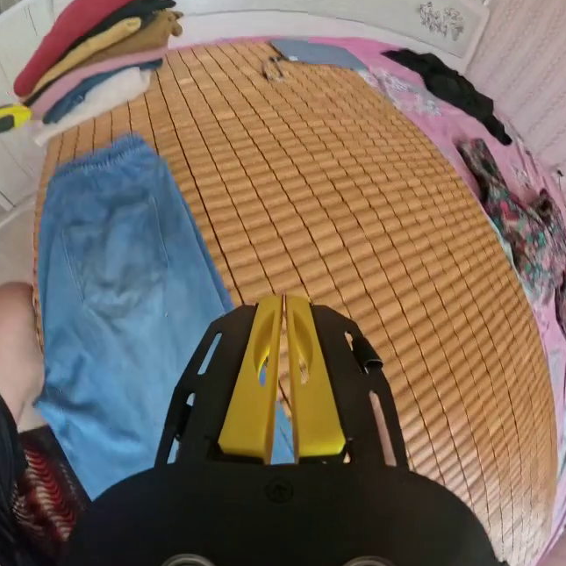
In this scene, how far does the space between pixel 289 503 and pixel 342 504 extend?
1.1cm

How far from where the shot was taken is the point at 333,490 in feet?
0.133

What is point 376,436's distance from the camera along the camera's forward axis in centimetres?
5.6

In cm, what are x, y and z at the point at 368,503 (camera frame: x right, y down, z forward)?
(1.9, 4.7, 3.7)

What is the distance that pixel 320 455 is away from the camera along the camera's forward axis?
54 mm

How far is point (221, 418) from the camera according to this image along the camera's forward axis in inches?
2.47

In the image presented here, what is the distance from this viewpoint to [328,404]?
0.218 feet

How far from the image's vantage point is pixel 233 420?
0.062 meters

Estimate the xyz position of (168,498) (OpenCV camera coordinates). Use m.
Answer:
(-0.025, 0.047, 0.037)

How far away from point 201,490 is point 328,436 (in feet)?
0.116

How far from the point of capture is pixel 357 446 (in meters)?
0.054

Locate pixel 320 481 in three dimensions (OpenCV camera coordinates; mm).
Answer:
(8, 43, 42)

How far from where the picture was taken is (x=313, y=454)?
54mm

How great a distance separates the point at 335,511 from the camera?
3.6 centimetres
